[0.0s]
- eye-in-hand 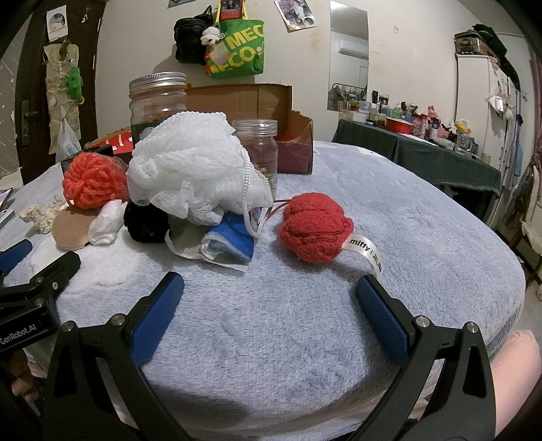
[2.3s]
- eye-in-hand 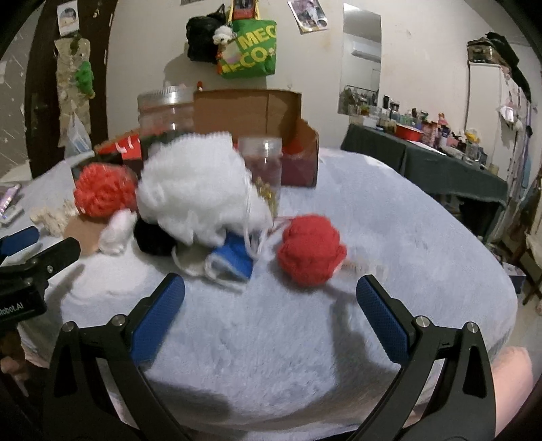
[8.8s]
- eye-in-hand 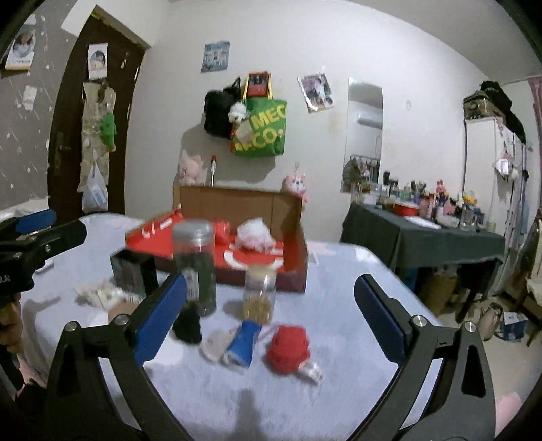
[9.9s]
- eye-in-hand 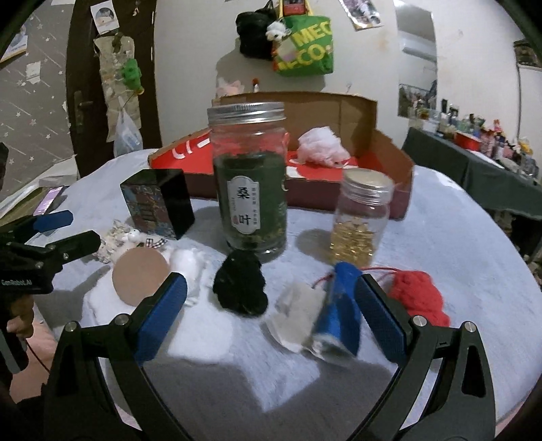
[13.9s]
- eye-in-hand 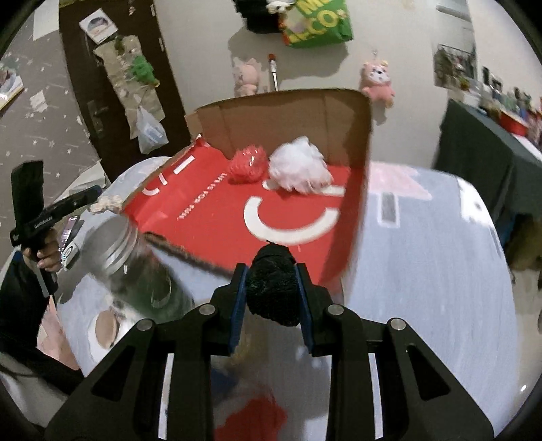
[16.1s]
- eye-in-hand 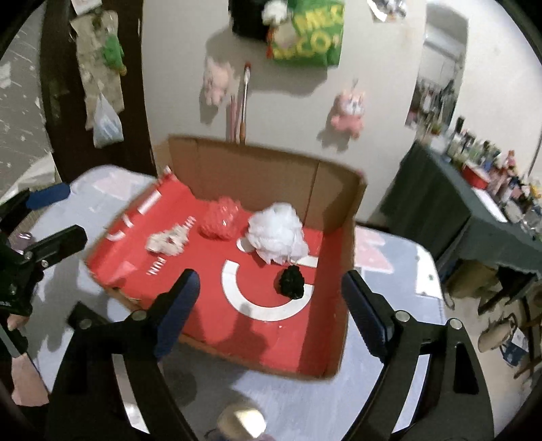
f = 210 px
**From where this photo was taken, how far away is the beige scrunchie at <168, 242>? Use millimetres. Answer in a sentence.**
Seen from the camera, the beige scrunchie at <168, 242> lies at a depth of 307 millimetres.

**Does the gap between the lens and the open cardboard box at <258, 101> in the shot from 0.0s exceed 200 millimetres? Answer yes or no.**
yes

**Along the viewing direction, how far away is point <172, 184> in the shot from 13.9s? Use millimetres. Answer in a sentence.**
Point <172, 184> in the shot from 13.9s is at a depth of 374 millimetres.

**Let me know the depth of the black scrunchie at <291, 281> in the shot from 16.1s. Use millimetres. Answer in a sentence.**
The camera sees the black scrunchie at <291, 281> in the shot from 16.1s at a depth of 264 millimetres.

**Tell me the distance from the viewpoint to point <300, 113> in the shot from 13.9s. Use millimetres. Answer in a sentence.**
From the look of it, point <300, 113> in the shot from 13.9s is 316 millimetres from the camera.

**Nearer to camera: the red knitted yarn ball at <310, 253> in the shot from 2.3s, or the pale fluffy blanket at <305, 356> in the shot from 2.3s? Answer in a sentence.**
Comparing the red knitted yarn ball at <310, 253> in the shot from 2.3s and the pale fluffy blanket at <305, 356> in the shot from 2.3s, the smaller distance from the camera belongs to the pale fluffy blanket.

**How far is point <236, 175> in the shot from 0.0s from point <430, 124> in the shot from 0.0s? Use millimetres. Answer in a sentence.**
The estimated distance from point <430, 124> in the shot from 0.0s to point <236, 175> in the shot from 0.0s is 1465 millimetres.

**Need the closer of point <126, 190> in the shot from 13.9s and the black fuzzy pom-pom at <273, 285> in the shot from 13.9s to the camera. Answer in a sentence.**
In the depth comparison of point <126, 190> in the shot from 13.9s and the black fuzzy pom-pom at <273, 285> in the shot from 13.9s, the closer one is the black fuzzy pom-pom at <273, 285> in the shot from 13.9s.

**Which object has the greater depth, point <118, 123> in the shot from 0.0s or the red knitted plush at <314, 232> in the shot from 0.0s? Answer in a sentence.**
Between point <118, 123> in the shot from 0.0s and the red knitted plush at <314, 232> in the shot from 0.0s, the object deeper in the scene is point <118, 123> in the shot from 0.0s.

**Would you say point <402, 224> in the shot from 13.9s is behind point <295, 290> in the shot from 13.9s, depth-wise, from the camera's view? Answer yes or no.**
yes

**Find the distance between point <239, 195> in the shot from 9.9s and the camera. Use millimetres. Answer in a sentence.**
The camera's distance to point <239, 195> in the shot from 9.9s comes out to 143 millimetres.

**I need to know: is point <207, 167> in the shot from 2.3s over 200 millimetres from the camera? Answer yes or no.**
no

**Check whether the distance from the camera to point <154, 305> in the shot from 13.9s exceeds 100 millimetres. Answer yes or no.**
yes

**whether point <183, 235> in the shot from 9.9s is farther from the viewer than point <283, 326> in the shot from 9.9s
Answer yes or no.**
yes

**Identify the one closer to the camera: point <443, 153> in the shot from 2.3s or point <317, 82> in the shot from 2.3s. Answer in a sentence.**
Between point <317, 82> in the shot from 2.3s and point <443, 153> in the shot from 2.3s, the nearer to the camera turns out to be point <443, 153> in the shot from 2.3s.

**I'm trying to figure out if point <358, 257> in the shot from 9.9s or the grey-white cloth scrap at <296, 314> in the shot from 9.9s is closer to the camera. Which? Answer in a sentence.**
When point <358, 257> in the shot from 9.9s and the grey-white cloth scrap at <296, 314> in the shot from 9.9s are compared by distance to the camera, the closer is the grey-white cloth scrap at <296, 314> in the shot from 9.9s.

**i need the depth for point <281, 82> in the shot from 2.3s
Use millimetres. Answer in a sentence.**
The camera sees point <281, 82> in the shot from 2.3s at a depth of 1128 millimetres.

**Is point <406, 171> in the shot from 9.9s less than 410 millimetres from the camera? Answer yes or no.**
yes

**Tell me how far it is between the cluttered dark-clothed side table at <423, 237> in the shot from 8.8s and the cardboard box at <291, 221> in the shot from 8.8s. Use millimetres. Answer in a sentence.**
From the cluttered dark-clothed side table at <423, 237> in the shot from 8.8s to the cardboard box at <291, 221> in the shot from 8.8s it is 684 millimetres.

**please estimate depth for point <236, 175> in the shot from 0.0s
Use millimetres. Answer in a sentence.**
From the look of it, point <236, 175> in the shot from 0.0s is 105 millimetres from the camera.

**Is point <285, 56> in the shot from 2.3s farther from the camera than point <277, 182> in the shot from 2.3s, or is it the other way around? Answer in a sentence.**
Seen from the camera, of point <285, 56> in the shot from 2.3s and point <277, 182> in the shot from 2.3s the further one is point <285, 56> in the shot from 2.3s.

